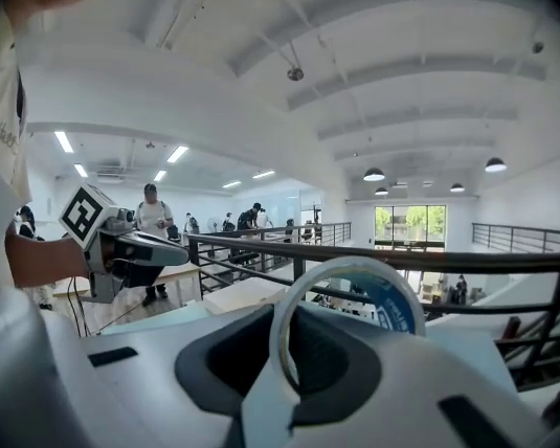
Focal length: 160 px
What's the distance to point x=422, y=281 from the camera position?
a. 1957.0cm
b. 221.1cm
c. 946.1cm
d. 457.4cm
d
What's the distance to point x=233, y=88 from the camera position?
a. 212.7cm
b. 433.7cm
a
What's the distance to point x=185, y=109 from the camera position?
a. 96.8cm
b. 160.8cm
b
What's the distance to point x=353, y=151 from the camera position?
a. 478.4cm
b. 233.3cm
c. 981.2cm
a
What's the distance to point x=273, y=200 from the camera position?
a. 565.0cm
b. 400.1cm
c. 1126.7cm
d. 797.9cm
a
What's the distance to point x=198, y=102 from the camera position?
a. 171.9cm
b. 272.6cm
a
